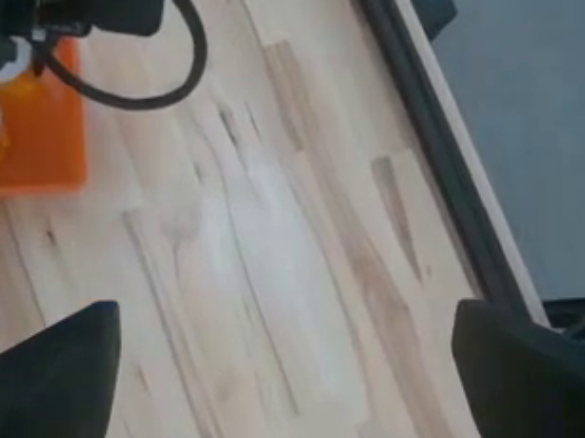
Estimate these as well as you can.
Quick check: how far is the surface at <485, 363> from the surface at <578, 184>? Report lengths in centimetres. Going straight from the surface at <485, 363> to the surface at <578, 184> covers 163.2 centimeters.
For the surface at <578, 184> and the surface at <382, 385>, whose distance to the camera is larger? Looking at the surface at <578, 184> and the surface at <382, 385>, the one further back is the surface at <578, 184>.
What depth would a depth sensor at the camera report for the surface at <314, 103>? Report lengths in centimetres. The surface at <314, 103> appears at a camera distance of 50.2 centimeters.
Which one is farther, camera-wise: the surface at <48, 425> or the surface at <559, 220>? Between the surface at <559, 220> and the surface at <48, 425>, the one that lies farther from the camera is the surface at <559, 220>.
